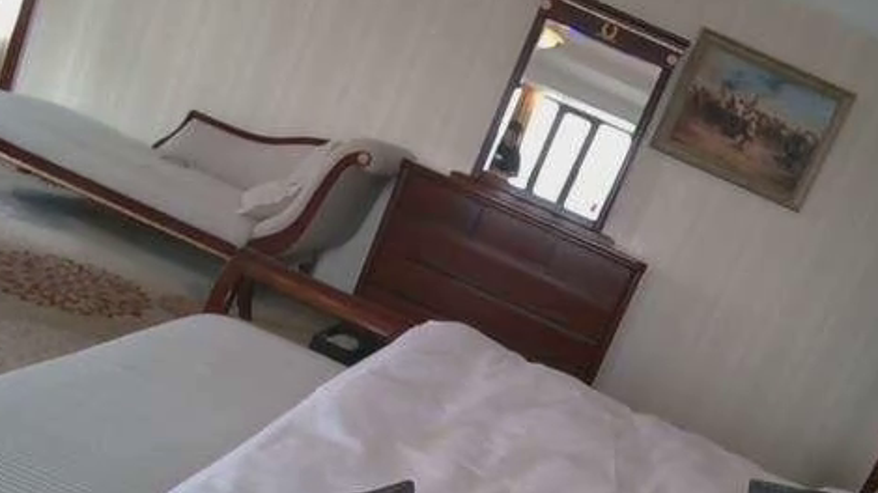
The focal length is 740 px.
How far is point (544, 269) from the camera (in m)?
3.295
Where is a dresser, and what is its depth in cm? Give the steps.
Position in the image: (467, 253)
Edges: (381, 223), (621, 315)
Apparent size = sqrt((621 - 381)^2 + (315 - 223)^2) = 257 px
Real size ≈ 115.7 cm
Distance = focal length * real size / apparent size = 740 * 115.7 / 257 = 333.1 cm
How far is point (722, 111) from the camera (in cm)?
356.1
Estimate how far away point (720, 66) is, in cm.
352.6
